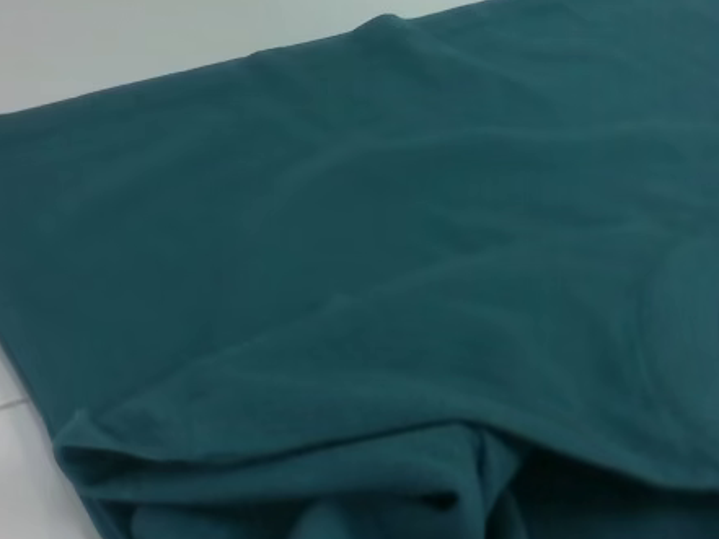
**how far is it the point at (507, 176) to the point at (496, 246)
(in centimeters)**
About 5.5 centimeters apart.

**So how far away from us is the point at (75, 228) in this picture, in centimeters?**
38.4 centimeters from the camera.

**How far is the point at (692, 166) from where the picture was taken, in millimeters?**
Somewhere near 441 millimeters.

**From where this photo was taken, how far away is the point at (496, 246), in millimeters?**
387 millimeters.

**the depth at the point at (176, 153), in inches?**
I'd estimate 17.0 inches.

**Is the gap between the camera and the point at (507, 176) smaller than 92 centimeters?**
yes

